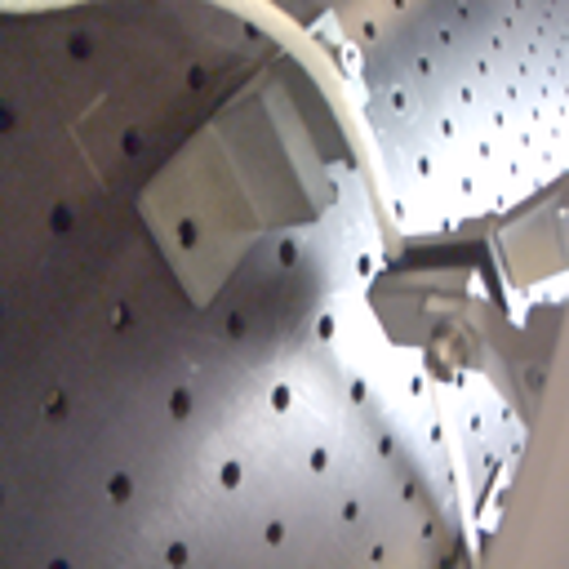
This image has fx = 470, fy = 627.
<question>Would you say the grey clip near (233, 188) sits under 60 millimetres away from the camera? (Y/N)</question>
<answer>N.</answer>
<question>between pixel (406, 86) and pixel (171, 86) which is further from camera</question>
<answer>Pixel (406, 86).</answer>
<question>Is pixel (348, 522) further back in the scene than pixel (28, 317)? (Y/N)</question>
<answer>Y.</answer>
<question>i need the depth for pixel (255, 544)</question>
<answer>140 millimetres.</answer>
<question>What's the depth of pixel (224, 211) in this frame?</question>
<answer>128 millimetres.</answer>
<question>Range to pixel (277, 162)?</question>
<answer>117 millimetres.</answer>
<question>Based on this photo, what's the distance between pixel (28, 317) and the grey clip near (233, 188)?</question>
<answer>61 millimetres.</answer>
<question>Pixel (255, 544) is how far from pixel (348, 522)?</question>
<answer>41 millimetres.</answer>
